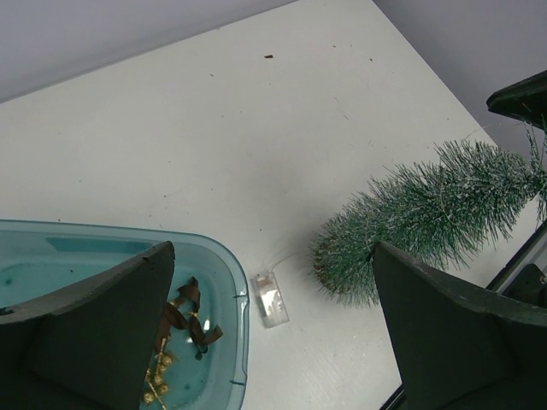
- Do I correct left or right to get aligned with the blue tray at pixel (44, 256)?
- Left.
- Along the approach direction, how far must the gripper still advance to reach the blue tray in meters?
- 0.151 m.
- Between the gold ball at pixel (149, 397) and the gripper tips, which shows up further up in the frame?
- The gripper tips.
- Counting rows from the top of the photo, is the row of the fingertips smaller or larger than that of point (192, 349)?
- Smaller.
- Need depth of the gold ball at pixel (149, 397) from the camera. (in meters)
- 0.416 m.
